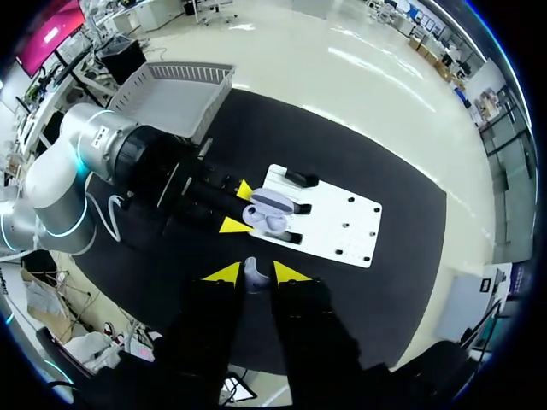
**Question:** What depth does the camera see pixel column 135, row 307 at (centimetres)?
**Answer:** ~29.4 centimetres

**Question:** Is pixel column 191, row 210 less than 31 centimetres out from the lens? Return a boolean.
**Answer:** true

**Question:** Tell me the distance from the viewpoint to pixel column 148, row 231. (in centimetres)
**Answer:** ~33.6 centimetres

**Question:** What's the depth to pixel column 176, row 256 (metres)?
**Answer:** ~0.330 metres

